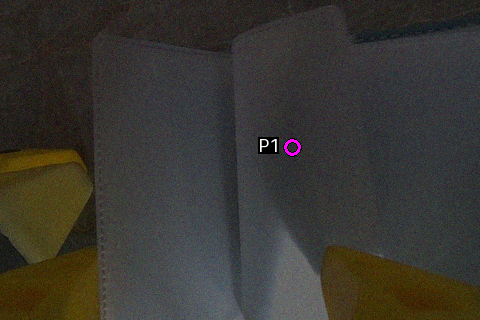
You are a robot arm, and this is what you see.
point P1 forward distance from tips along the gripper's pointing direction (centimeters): 2
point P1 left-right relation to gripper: right
